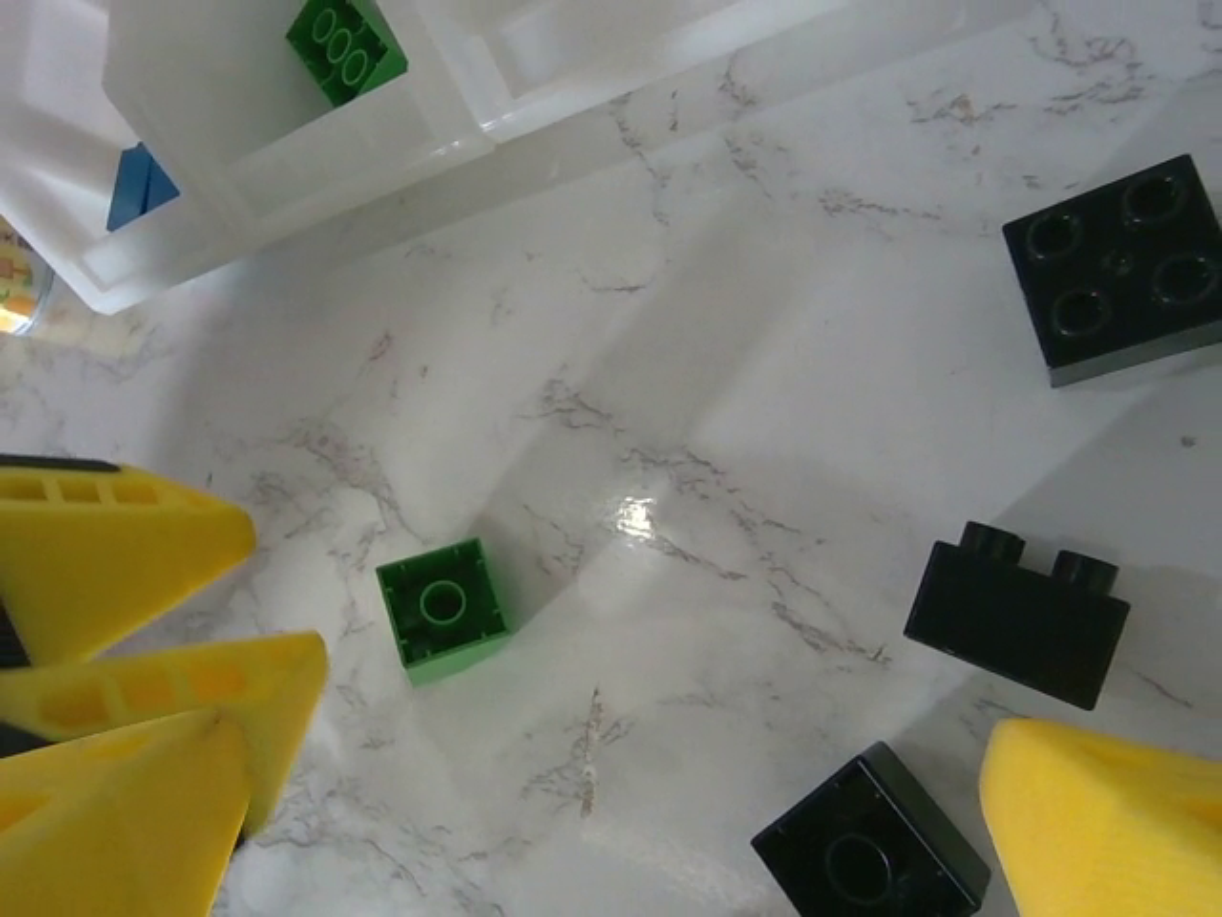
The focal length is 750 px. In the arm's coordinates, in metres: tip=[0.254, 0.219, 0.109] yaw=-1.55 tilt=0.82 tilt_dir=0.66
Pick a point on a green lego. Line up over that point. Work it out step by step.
Green lego: pixel (447, 619)
Spot straight below the gripper: (845, 691)
Offset right in the picture ≈ -0.107 m
Offset up in the picture ≈ 0.016 m
Picture right, in the arm's axes = (cos(yaw), sin(yaw)) = (cos(-1.55), sin(-1.55)) = (0.021, -1.000)
Picture up, in the arm's axes = (-sin(yaw), cos(yaw)) = (1.000, 0.021)
Move = offset right × picture right + offset up × picture up = -0.107 × (0.021, -1.000) + 0.016 × (1.000, 0.021) = (0.014, 0.107) m
Goal = tip + move = (0.254, 0.219) + (0.014, 0.107) = (0.268, 0.326) m
Distance to move = √(0.014² + 0.107²) = 0.108 m
Lined up already (within 0.02 m)? 0.108 ≥ 0.02, so no
